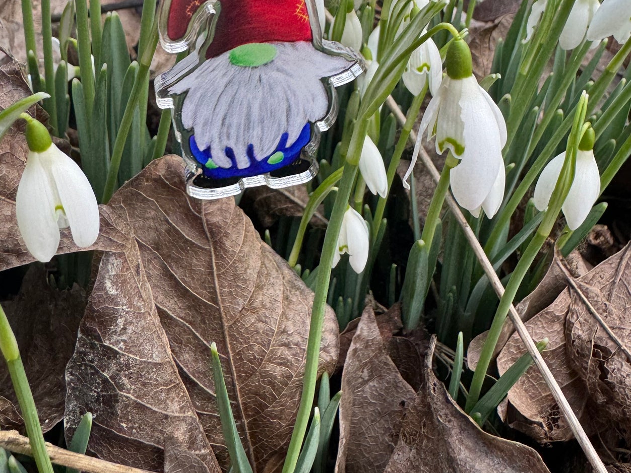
| the snowdrop flower at (466,133) span across | 15 millimeters |
| Euclidean the dry brown leaf at (223,307)–the acrylic gnome charm at (247,69) | 52 millimeters |
| the thin twig at (72,459) to the green flower stem at (313,335) straight line | 46 millimeters |
